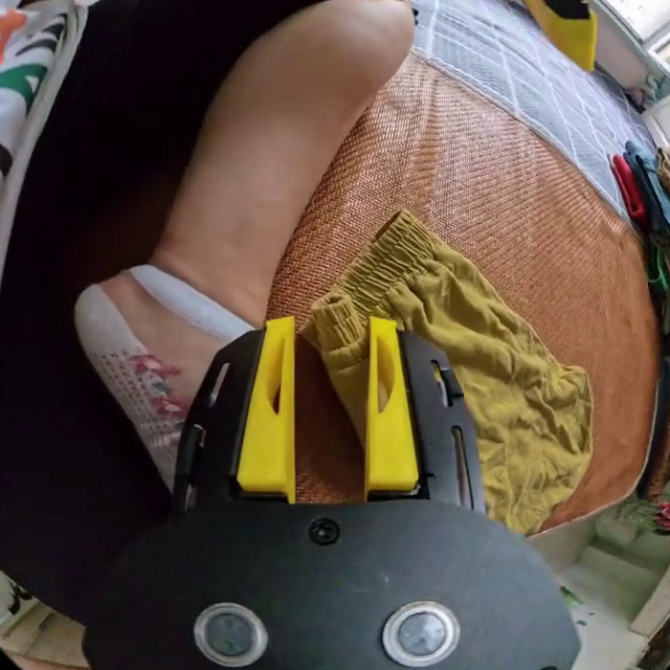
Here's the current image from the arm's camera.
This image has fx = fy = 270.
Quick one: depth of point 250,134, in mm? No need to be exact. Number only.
154
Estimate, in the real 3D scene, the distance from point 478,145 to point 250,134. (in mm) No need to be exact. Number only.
319
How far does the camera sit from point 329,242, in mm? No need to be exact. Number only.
227
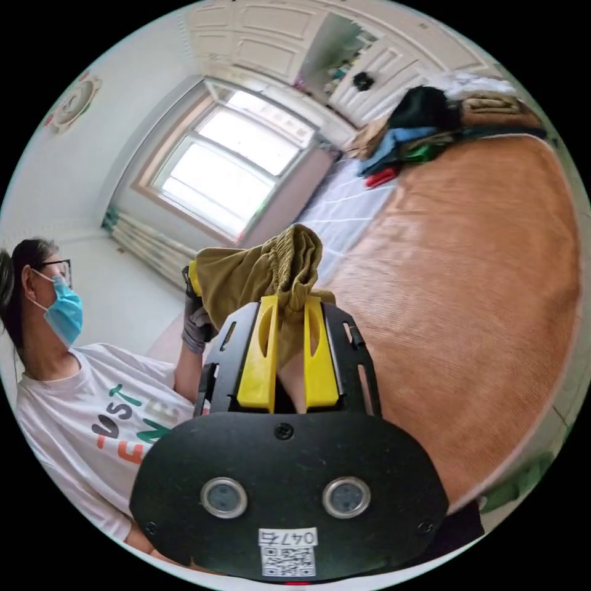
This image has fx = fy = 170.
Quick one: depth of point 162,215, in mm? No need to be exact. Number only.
1713
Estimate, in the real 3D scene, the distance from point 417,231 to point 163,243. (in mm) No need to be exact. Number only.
2405
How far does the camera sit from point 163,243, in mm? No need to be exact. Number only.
1677
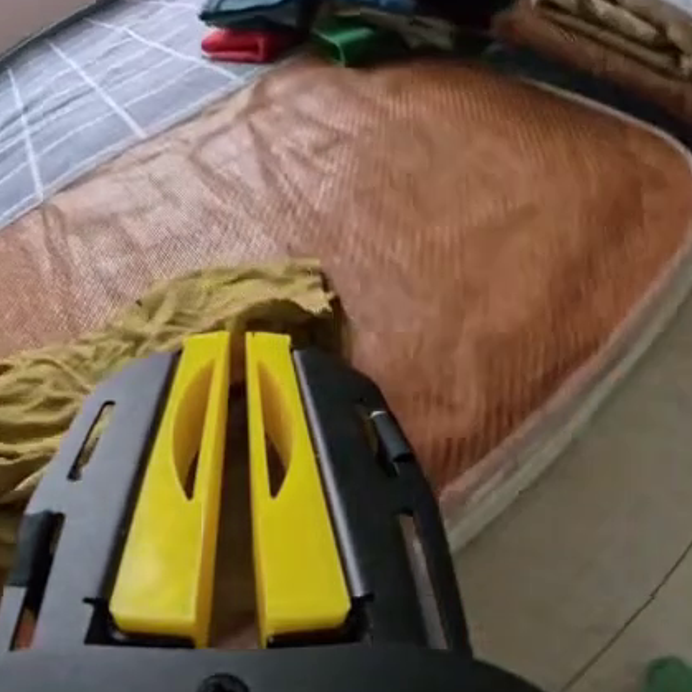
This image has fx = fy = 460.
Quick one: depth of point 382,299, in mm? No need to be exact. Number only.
411
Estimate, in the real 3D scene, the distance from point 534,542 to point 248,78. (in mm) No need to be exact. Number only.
976
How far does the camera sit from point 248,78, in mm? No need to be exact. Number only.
751
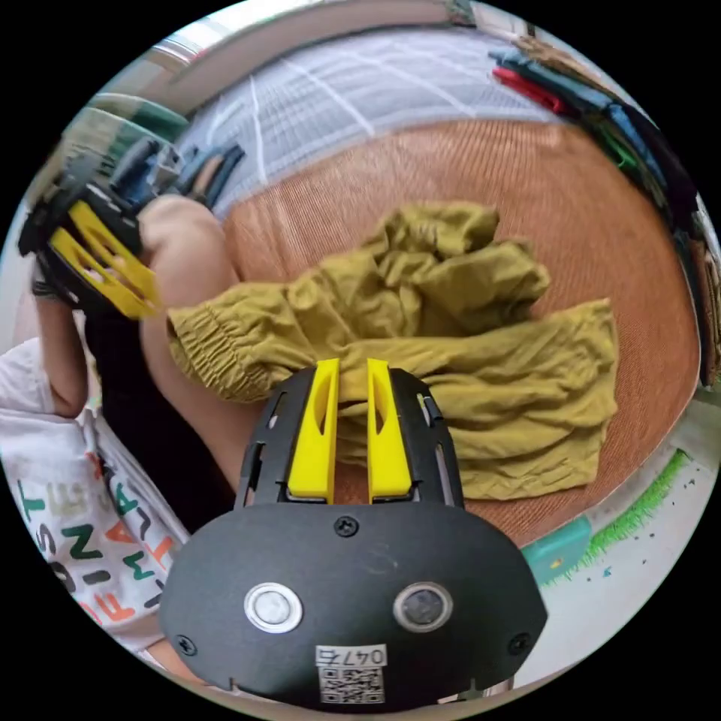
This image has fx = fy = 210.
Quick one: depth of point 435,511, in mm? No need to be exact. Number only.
47
